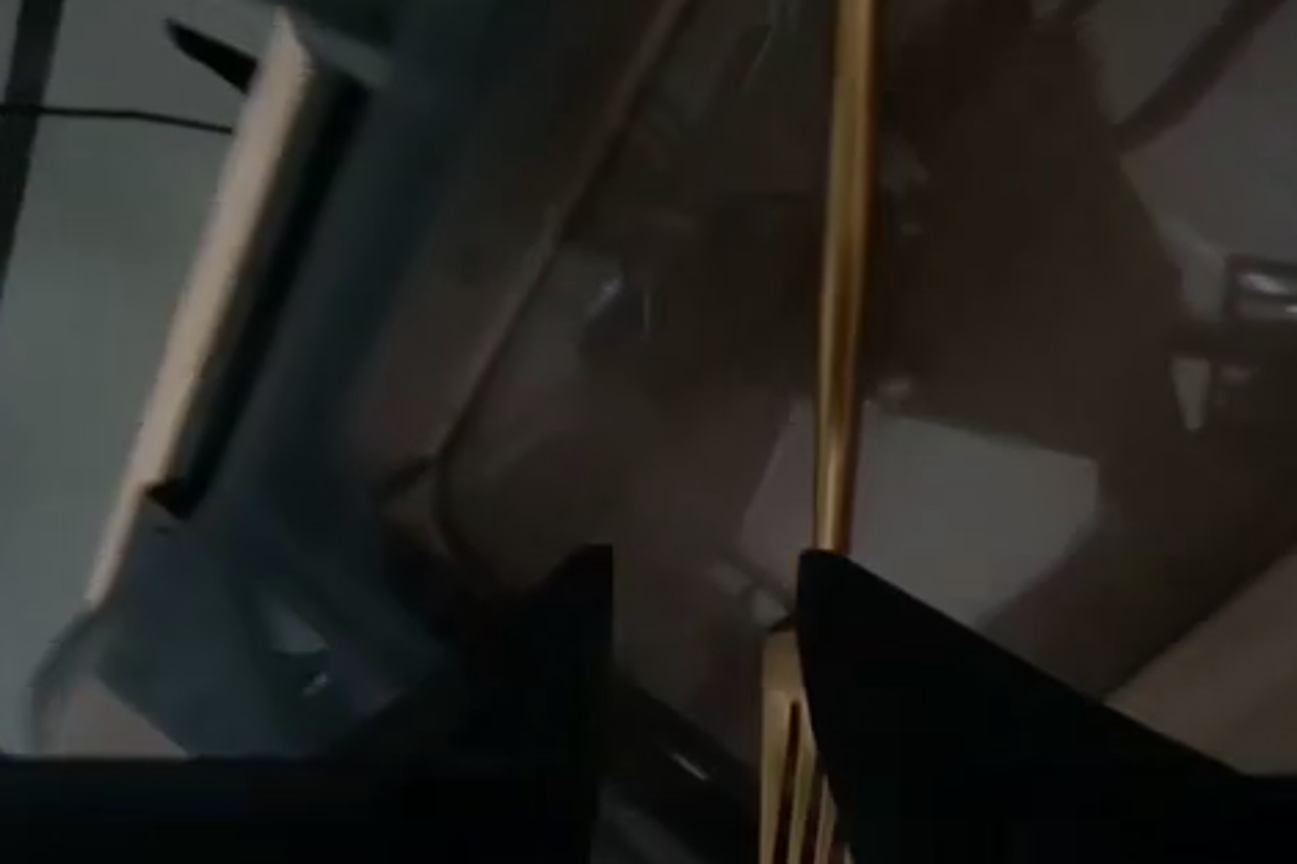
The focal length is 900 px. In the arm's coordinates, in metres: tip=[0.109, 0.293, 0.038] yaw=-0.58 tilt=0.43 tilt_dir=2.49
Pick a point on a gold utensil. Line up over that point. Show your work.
Gold utensil: pixel (840, 362)
Going straight down, the gripper lands at: (813, 482)
Error right in the picture ≈ 0.003 m
Error up in the picture ≈ 0.021 m
Picture right, in the arm's axes = (cos(yaw), sin(yaw)) = (cos(-0.58), sin(-0.58)) = (0.836, -0.548)
Picture up, in the arm's axes = (-sin(yaw), cos(yaw)) = (0.548, 0.836)
Move = error right × picture right + error up × picture up = 0.003 × (0.836, -0.548) + 0.021 × (0.548, 0.836) = (0.014, 0.016) m
Target = tip + move = (0.109, 0.293) + (0.014, 0.016) = (0.123, 0.309) m
Distance to move = √(0.014² + 0.016²) = 0.021 m
Lined up before the move (within 0.02 m)? 0.021 ≥ 0.02, so no
